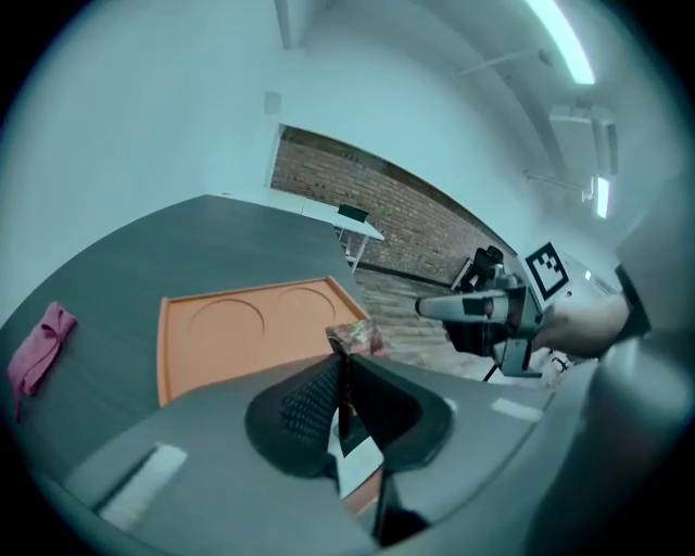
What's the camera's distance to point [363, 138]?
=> 1.25 m
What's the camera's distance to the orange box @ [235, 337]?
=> 0.14 m
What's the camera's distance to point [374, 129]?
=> 1.21 m
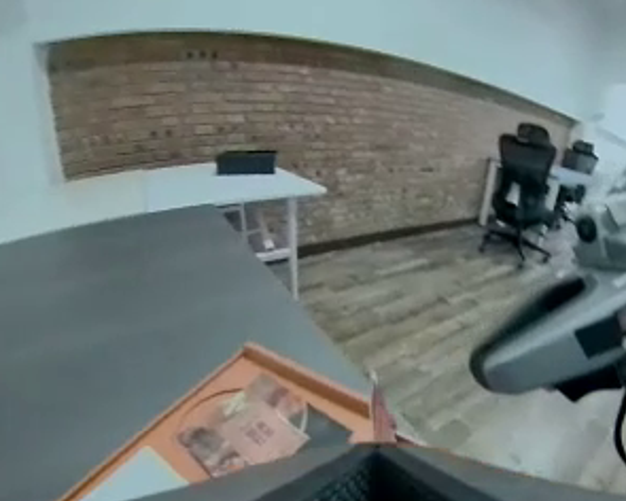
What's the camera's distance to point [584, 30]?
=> 2.41 m
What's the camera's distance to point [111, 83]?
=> 1.32 m
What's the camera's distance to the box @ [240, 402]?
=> 0.21 m
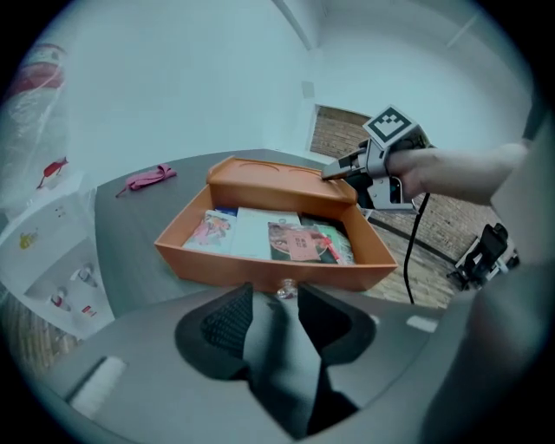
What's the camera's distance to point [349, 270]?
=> 0.11 m
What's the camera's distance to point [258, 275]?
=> 0.11 m
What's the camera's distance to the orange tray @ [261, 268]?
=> 0.10 m
